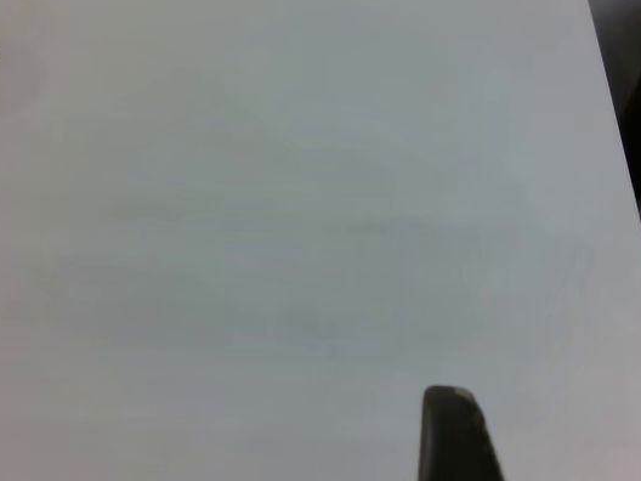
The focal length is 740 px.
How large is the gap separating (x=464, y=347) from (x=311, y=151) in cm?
18.7

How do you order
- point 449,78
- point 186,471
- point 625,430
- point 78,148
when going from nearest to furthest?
point 186,471, point 625,430, point 78,148, point 449,78

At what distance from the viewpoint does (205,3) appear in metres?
0.630

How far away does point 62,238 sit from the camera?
510mm

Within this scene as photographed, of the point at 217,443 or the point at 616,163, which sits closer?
the point at 217,443

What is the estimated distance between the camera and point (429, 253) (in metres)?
0.534

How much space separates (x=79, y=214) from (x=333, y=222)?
0.595 feet

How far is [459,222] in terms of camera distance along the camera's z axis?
1.803 feet

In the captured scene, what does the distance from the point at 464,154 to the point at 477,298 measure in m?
0.122

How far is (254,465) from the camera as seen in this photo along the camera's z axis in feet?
1.479

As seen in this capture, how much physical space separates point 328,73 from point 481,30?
14.5 centimetres

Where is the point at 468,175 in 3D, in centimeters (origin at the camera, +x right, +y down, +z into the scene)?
(11.3, -5.0, 57.1)

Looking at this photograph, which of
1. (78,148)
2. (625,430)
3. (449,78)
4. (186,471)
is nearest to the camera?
(186,471)

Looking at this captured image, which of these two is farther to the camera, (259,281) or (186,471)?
(259,281)

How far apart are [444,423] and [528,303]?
433mm

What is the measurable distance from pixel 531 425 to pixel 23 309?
1.107 ft

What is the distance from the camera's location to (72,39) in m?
0.595

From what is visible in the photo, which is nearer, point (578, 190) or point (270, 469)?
point (270, 469)

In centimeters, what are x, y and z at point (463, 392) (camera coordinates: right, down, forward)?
(9.3, 9.9, 48.7)

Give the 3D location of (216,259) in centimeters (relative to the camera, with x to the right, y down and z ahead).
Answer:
(-7.3, 1.3, 51.5)

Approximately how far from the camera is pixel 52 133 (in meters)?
0.550

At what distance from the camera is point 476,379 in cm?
49.2

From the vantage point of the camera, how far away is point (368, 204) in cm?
54.9
